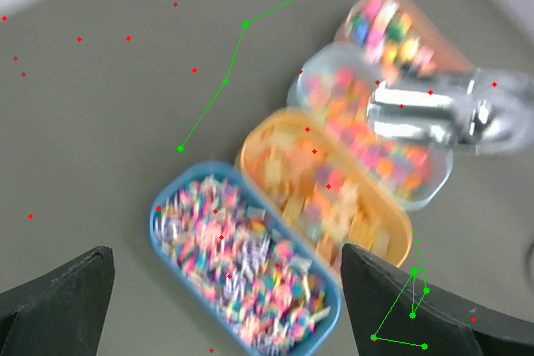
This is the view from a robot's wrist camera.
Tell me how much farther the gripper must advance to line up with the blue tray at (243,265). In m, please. 0.107 m
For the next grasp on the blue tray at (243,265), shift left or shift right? Right
